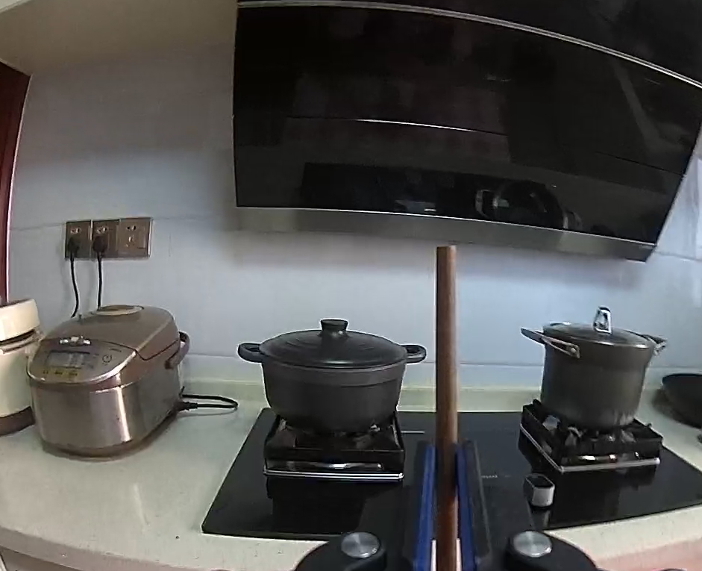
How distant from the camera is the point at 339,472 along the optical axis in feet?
2.09

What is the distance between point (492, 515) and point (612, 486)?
66.5cm

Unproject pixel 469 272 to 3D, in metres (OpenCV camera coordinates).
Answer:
(0.260, -0.032, 0.993)

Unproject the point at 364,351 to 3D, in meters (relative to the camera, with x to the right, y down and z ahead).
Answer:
(0.019, 0.096, 0.677)

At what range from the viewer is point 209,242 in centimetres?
99.6

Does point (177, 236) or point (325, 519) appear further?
point (177, 236)

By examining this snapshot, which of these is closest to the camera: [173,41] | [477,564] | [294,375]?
[477,564]

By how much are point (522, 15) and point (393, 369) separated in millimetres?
620

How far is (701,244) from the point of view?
97.4 centimetres

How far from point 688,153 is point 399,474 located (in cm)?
84.2

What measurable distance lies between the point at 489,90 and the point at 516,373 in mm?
637

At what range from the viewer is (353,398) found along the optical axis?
25.42 inches

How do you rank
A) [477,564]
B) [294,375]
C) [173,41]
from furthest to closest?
[173,41], [294,375], [477,564]

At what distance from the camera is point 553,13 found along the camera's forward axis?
0.63m

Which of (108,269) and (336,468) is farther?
(108,269)

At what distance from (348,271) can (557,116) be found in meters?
0.53

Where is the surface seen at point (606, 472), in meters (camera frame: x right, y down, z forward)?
(0.410, 0.302, 0.623)

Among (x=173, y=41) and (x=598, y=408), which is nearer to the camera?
(x=598, y=408)

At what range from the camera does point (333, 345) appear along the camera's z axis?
68.2 cm

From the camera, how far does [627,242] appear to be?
87.6cm

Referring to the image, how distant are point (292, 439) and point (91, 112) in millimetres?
942

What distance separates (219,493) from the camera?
1.895ft

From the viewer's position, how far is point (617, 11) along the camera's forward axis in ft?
1.98
